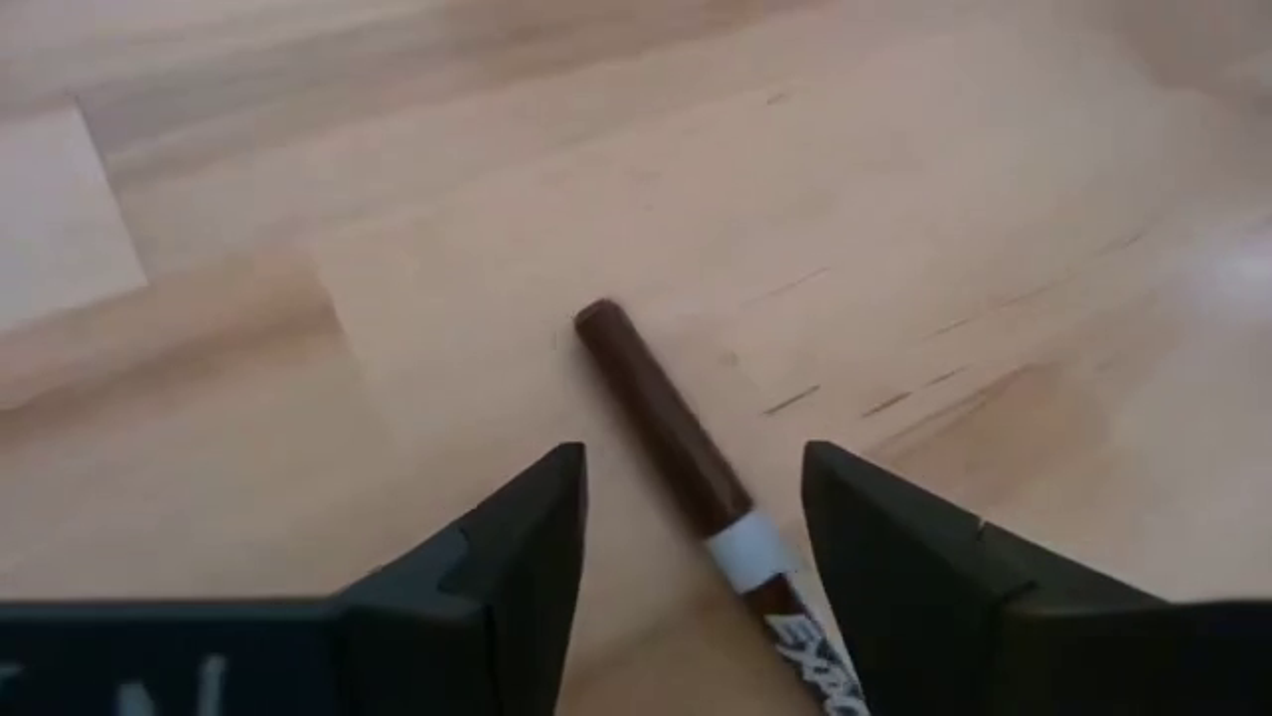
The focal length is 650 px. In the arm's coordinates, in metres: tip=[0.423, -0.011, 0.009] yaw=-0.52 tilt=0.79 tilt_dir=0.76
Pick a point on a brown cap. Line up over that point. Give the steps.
Brown cap: pixel (672, 442)
Going straight down, the gripper lands at: (679, 489)
Error right in the image ≈ -0.001 m
Error up in the image ≈ 0.008 m
Image right, in the arm's axes = (cos(yaw), sin(yaw)) = (cos(-0.52), sin(-0.52)) = (0.868, -0.497)
Image up, in the arm's axes = (-sin(yaw), cos(yaw)) = (0.497, 0.868)
Move = error right · image right + error up · image up = -0.001 · (0.868, -0.497) + 0.008 · (0.497, 0.868) = (0.003, 0.007) m
Goal = tip + move = (0.423, -0.011) + (0.003, 0.007) = (0.426, -0.004) m
Distance to move = √(0.003² + 0.007²) = 0.008 m
Already lined up (within 0.02 m)? 0.008 < 0.02, so yes
